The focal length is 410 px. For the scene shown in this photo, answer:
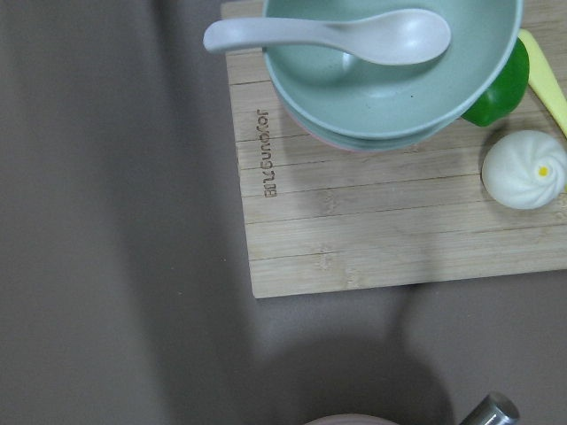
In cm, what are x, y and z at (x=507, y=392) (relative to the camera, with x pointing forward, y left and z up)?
(36.3, -19.8, -16.2)

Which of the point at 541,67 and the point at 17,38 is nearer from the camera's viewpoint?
the point at 541,67

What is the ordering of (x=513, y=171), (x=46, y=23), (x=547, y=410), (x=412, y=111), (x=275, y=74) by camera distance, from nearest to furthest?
1. (x=275, y=74)
2. (x=412, y=111)
3. (x=513, y=171)
4. (x=46, y=23)
5. (x=547, y=410)

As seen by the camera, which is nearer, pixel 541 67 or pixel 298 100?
pixel 298 100

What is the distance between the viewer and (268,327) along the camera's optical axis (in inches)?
14.25

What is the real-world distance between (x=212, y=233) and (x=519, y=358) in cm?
29.1

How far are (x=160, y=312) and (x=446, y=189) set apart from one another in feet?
0.869

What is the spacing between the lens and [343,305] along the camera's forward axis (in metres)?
0.358

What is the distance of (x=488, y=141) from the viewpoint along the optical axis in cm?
32.5

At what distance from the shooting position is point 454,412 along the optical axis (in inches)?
14.41

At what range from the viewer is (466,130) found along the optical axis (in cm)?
32.4

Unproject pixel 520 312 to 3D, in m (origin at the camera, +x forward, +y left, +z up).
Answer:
(0.355, -0.205, -0.089)

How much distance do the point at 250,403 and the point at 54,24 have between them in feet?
1.205

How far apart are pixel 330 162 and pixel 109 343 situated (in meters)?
0.253

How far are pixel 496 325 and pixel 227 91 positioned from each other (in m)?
0.307

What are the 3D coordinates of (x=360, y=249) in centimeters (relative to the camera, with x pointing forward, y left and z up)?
(33.7, -6.2, -3.1)

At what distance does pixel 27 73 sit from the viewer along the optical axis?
34.4 cm

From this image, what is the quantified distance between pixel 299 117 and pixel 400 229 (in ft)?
0.489

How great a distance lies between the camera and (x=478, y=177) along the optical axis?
0.329 meters

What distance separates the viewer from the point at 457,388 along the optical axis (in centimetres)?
36.3

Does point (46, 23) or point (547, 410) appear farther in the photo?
point (547, 410)

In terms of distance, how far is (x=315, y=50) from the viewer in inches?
10.48

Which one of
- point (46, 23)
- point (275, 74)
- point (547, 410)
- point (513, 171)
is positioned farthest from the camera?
point (547, 410)
